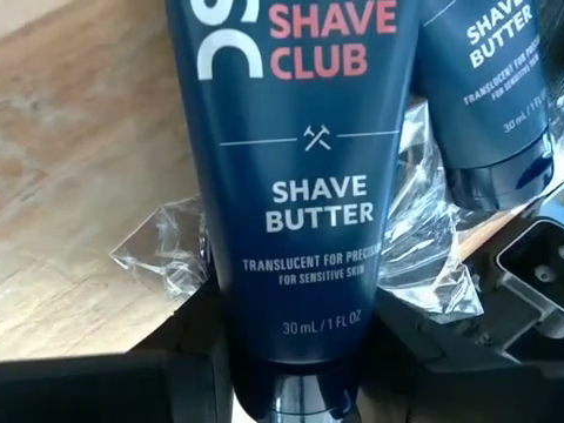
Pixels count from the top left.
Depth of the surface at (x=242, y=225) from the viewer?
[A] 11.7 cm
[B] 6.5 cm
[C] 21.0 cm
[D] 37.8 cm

B

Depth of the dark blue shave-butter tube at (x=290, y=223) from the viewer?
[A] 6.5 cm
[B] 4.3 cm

A

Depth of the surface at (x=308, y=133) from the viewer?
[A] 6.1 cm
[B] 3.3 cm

A

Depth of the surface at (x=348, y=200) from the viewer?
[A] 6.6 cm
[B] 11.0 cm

A

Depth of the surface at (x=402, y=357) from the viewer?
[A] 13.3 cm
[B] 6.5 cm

B

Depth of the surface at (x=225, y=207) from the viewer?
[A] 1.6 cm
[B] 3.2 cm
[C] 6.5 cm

C

